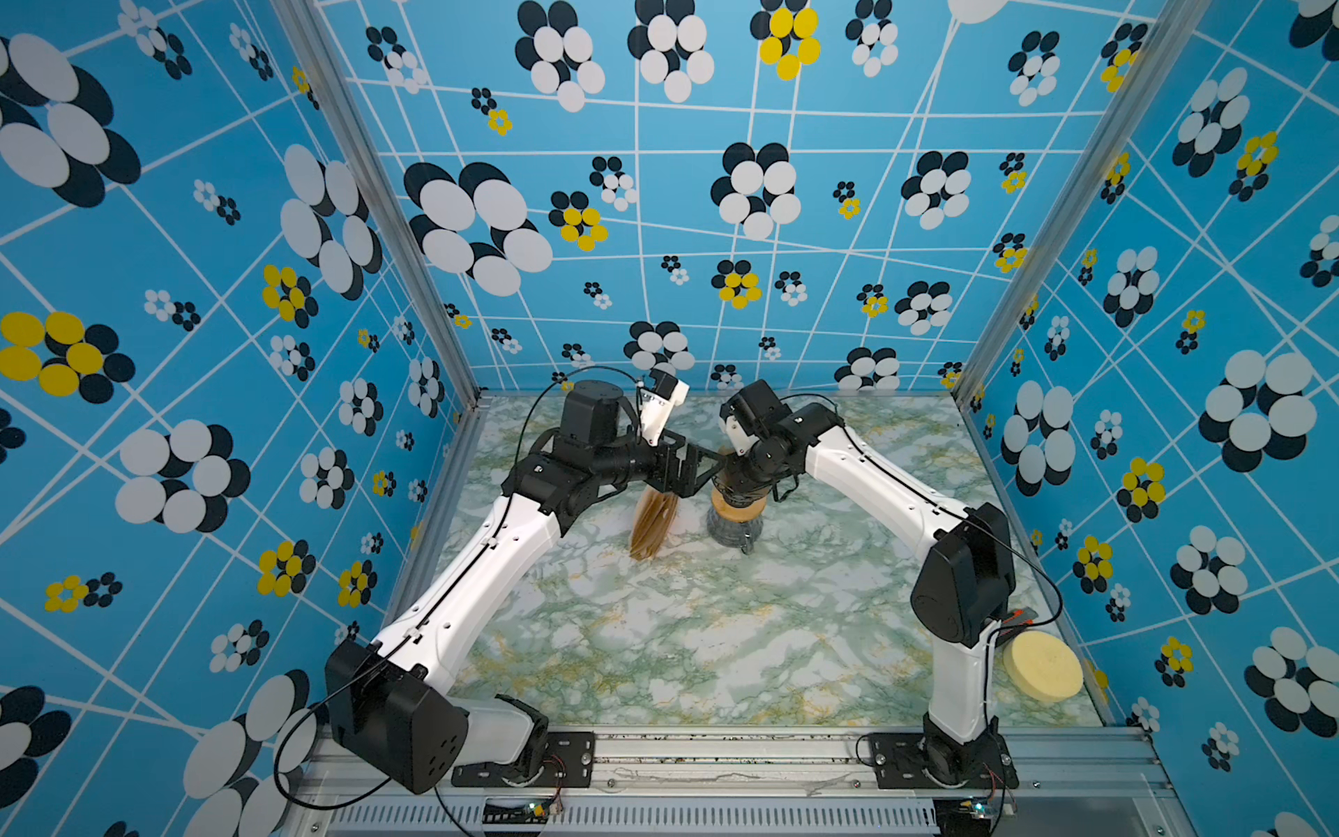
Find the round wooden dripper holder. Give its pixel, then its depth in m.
(738, 515), 0.904 m
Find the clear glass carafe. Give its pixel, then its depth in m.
(743, 535), 0.899 m
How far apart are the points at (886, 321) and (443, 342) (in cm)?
96.3
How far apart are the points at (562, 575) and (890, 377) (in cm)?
87.9
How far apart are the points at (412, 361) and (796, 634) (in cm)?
89.8
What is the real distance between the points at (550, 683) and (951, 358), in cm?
108.1
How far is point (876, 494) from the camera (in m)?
0.560
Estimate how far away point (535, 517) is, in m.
0.503
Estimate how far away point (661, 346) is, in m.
1.173
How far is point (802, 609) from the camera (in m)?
0.901
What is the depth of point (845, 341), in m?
1.169
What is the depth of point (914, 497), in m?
0.539
